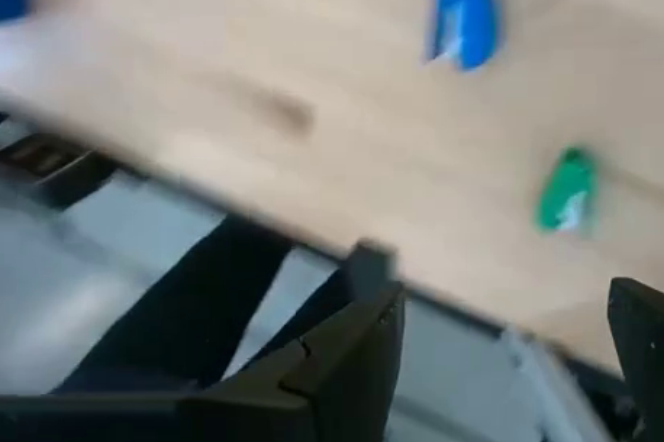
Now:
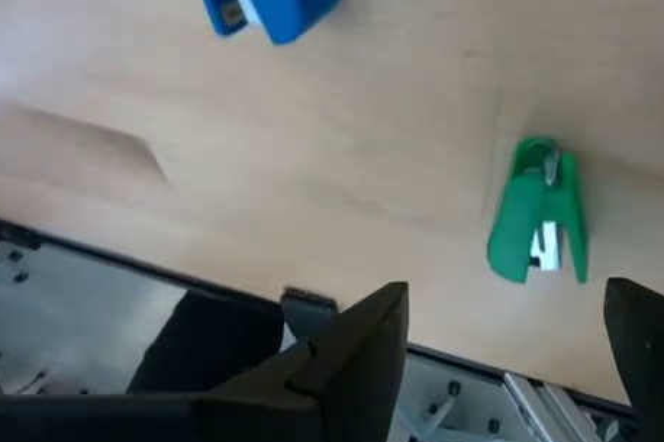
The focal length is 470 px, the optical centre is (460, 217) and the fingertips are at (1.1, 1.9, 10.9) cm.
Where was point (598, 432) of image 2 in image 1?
[585, 398]
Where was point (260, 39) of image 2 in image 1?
[445, 66]
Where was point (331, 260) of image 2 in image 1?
[408, 215]
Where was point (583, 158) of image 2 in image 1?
[601, 165]
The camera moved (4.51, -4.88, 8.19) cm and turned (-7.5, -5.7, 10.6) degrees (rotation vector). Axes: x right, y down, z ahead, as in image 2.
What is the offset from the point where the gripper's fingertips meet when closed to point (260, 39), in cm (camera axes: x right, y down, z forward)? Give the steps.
In image 1: (445, 66)
Lens distortion: small
Without the rotation = (445, 66) rotated by (7.5, 5.7, -10.6) degrees = (457, -3)
Shift in x = 457 - 260 = 197 px
Pixels from centre = 457 - 460 = -3 px
Depth = (focal length × move right - pixels from centre × move ahead) / shift = (470 × 4.51 - (-3) × 8.19) / 197 = (2119.7 - (-24.57)) / 197 = 2144.27 / 197 = 10.9 cm
Right of the camera = (x - centre x) × depth / focal length = (260 - 460) × 10.9 / 470 = -4.6 cm
Down from the camera = (y - centre y) × depth / focal length = (39 - 217) × 10.9 / 470 = -4.1 cm
From the fingertips = (right, down, depth) - fingertips = (-4.6, -4.1, 10.9) - (1.1, 1.9, 10.9) = (-5.7, -6.0, 0.0) cm
If I closed now, would that point be between the fingertips? no
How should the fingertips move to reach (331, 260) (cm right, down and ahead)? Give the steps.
In image 1: (408, 215)
Lens distortion: small
Without the rotation = (408, 215) rotated by (7.5, 5.7, -10.6) degrees = (449, 159)
Shift in x = 449 - 331 = 118 px
Pixels from centre = 449 - 460 = -11 px
Depth = (focal length × move right - pixels from centre × move ahead) / shift = (470 × 4.51 - (-11) × 8.19) / 118 = (2119.7 - (-90.09)) / 118 = 2209.79 / 118 = 18.7 cm
Right of the camera = (x - centre x) × depth / focal length = (331 - 460) × 18.7 / 470 = -5.1 cm
Down from the camera = (y - centre y) × depth / focal length = (260 - 217) × 18.7 / 470 = 1.7 cm
From the fingertips = (right, down, depth) - fingertips = (-5.1, 1.7, 18.7) - (1.1, 1.9, 10.9) = (-6.2, -0.2, 7.8) cm
If I closed now, would that point be between the fingertips? no
